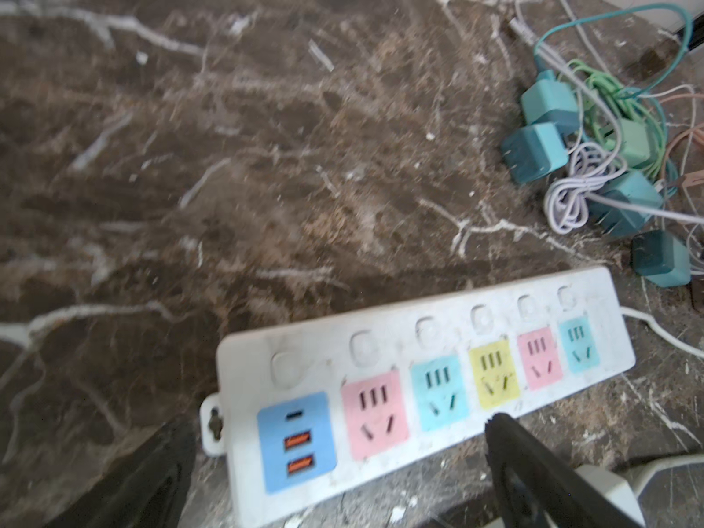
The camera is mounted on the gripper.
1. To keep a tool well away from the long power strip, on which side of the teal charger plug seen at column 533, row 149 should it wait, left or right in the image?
Right.
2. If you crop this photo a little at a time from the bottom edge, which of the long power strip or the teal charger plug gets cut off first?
The long power strip.
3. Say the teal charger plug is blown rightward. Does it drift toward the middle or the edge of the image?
The edge.
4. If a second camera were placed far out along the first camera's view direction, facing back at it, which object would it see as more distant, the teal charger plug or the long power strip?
The long power strip.
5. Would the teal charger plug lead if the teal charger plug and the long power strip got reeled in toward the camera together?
No.
